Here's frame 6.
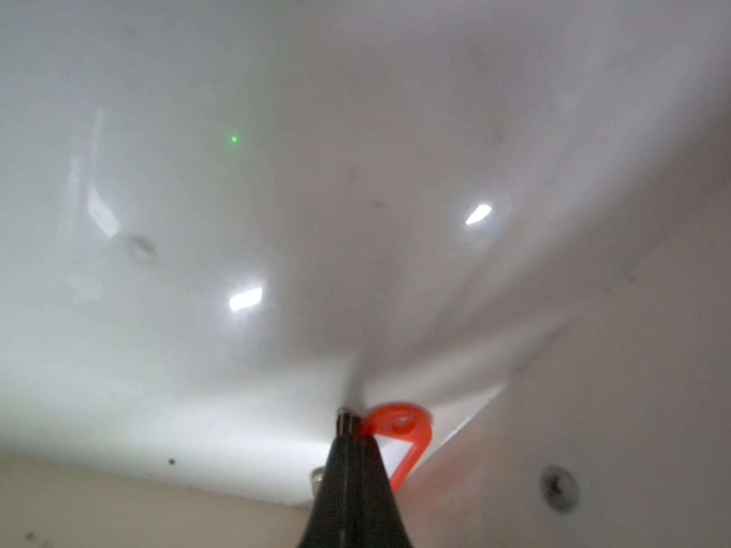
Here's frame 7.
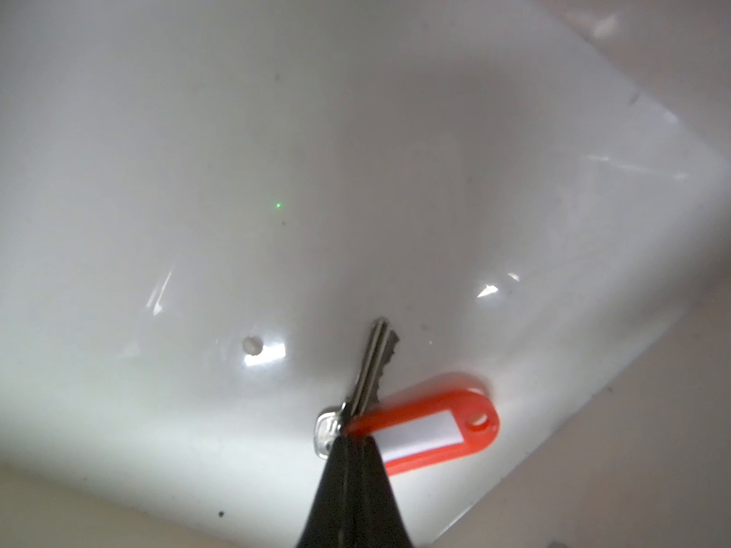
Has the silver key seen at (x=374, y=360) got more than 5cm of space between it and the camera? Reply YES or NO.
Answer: YES
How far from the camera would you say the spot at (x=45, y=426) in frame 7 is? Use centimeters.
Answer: 10.1cm
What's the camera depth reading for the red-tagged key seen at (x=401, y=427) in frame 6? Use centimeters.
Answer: 10.2cm
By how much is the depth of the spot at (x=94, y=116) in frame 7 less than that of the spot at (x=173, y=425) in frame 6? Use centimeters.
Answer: 2.6cm
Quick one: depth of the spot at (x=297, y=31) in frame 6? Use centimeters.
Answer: 4.1cm
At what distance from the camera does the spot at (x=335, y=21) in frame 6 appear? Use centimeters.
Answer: 4.1cm
